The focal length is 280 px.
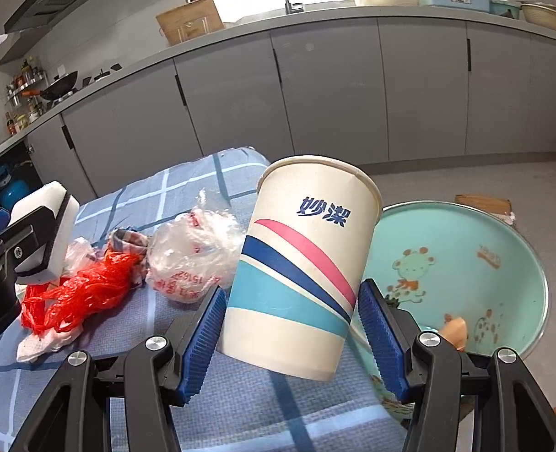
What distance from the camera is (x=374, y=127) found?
111.3cm

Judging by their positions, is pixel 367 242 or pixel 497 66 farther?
pixel 497 66

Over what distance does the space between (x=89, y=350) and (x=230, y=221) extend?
0.202 metres

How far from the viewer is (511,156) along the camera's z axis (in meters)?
1.072

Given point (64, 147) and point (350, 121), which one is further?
point (64, 147)

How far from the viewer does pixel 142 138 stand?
1.237m

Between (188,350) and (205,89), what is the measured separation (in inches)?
47.45

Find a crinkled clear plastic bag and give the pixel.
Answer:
[197,254]

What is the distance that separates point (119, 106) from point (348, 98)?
107.2cm

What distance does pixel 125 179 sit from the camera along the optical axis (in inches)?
55.04

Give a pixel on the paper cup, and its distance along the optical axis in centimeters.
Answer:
(302, 268), 9.9 centimeters

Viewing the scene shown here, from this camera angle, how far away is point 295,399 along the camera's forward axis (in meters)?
0.158

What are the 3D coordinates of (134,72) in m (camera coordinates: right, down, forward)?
(-0.659, -0.685, 1.022)

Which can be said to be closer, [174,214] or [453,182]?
[174,214]

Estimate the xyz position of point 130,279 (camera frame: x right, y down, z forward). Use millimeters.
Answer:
(-161, 59, 275)

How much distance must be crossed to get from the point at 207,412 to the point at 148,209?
0.346 metres

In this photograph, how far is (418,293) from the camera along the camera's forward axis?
0.370 m

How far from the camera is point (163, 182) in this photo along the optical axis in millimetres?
489

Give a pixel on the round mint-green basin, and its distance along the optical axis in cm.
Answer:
(498,282), 25.5 cm

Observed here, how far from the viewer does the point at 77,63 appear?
1453 millimetres
